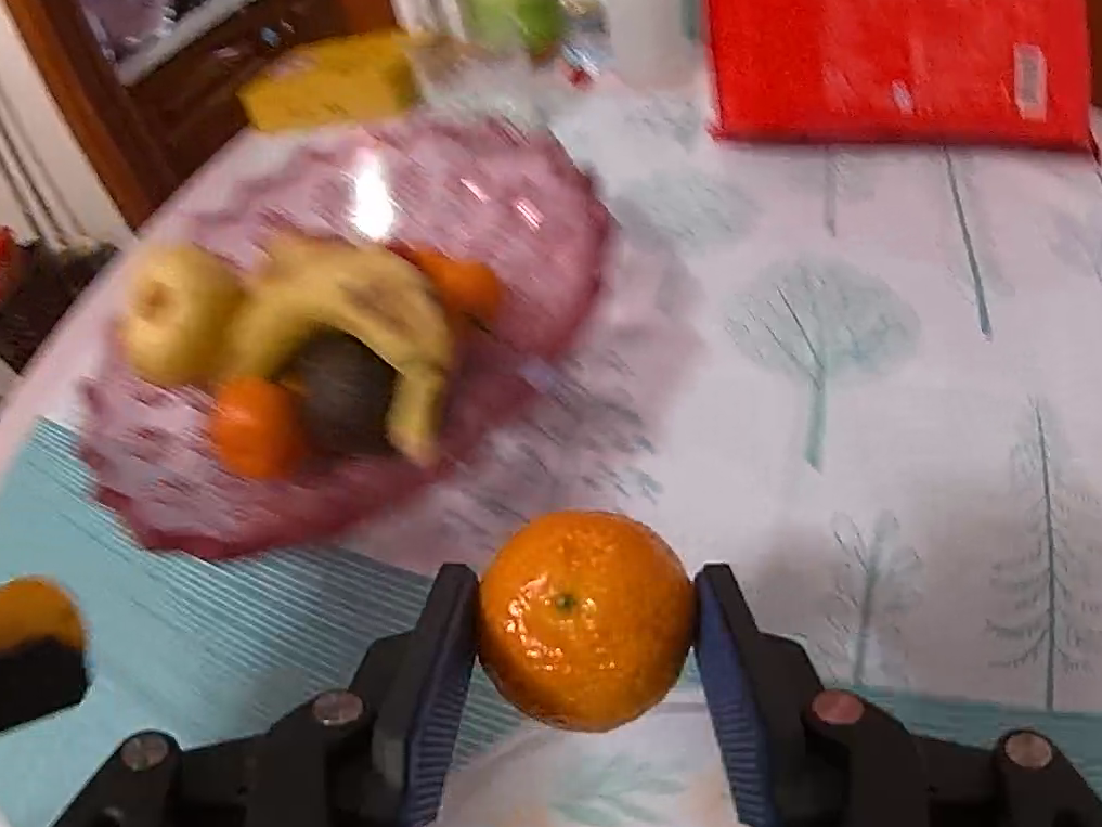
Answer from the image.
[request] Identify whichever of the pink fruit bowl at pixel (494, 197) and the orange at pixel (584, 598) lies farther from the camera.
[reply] The pink fruit bowl.
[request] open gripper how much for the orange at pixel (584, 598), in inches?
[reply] Approximately 1.4 inches.
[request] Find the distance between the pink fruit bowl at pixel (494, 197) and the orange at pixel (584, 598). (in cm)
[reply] Approximately 28.2 centimeters.
